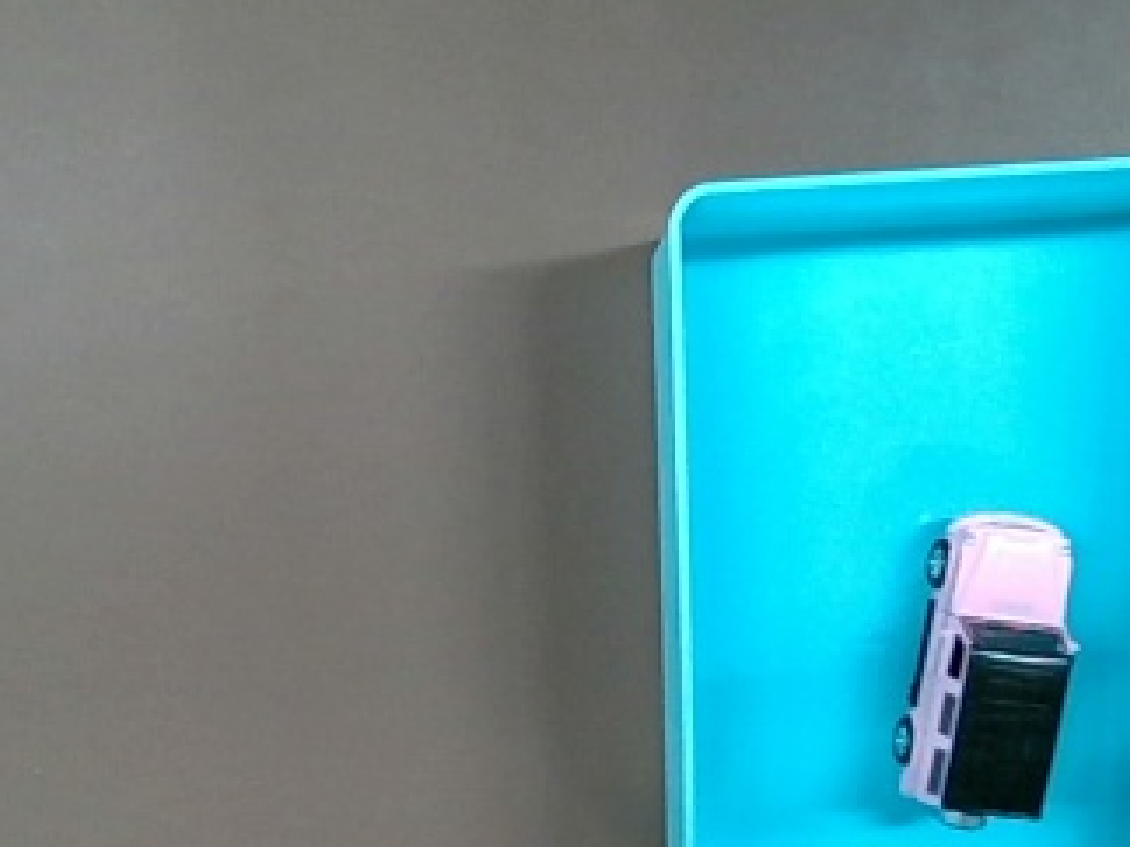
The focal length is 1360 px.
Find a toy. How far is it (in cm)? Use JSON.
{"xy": [977, 740], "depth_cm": 55.0}
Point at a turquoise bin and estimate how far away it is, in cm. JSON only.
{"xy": [1107, 351], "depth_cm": 55.8}
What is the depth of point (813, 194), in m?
0.460
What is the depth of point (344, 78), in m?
0.553
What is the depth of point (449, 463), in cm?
57.8
